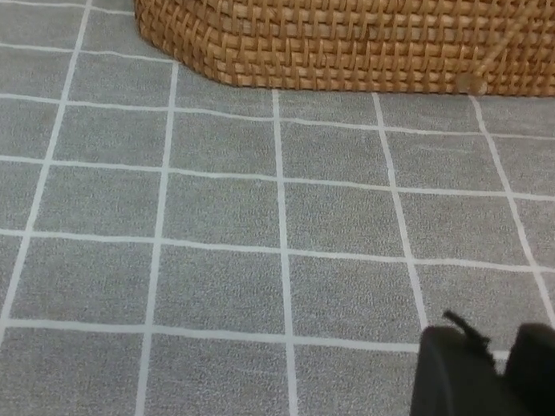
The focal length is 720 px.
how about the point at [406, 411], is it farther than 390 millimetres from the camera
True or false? false
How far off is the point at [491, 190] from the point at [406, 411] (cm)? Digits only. 11.5
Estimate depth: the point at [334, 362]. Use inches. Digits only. 9.6
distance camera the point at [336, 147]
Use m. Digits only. 0.317
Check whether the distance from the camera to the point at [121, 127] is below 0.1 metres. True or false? false
